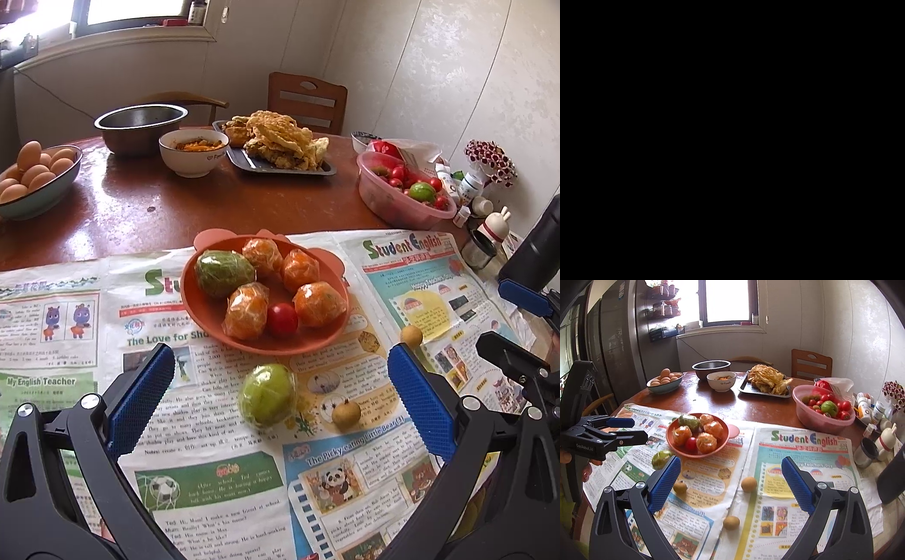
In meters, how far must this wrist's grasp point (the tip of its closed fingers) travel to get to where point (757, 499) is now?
0.117

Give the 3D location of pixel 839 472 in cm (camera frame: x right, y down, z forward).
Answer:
(23.8, 11.0, 20.1)

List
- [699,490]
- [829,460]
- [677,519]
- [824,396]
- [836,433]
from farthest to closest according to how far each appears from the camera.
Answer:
[824,396]
[836,433]
[829,460]
[699,490]
[677,519]

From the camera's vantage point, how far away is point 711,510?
17.5 centimetres

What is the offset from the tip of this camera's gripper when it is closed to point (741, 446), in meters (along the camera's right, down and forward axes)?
(0.020, 0.016, 0.153)

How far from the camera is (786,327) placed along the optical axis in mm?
951

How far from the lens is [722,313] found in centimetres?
102.6

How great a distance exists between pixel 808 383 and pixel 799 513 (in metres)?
0.633

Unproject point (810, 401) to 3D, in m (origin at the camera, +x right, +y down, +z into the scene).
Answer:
(0.251, -0.065, 0.364)

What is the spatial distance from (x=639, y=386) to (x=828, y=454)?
3.654ft

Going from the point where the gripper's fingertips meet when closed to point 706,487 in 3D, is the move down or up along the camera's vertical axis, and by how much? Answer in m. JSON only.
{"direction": "down", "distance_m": 0.078}

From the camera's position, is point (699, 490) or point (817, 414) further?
point (817, 414)

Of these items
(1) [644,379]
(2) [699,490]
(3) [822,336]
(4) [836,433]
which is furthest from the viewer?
(3) [822,336]

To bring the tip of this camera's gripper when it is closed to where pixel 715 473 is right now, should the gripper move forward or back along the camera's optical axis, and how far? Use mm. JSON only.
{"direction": "forward", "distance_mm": 103}

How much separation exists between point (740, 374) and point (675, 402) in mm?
388

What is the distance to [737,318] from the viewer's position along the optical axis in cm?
104.1

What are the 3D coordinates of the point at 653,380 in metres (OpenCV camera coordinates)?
(-0.371, -0.197, 0.533)

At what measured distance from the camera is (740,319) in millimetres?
1046

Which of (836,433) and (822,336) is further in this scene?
(822,336)

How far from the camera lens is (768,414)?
379 mm

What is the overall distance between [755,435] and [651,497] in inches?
10.52

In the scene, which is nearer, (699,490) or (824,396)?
(699,490)

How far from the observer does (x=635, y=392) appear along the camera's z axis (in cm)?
82.9

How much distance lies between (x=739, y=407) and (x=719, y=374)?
21.7 cm

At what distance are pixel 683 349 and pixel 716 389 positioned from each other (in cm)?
104.6

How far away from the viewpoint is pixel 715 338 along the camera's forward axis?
111.6 cm

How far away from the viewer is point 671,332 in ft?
2.669
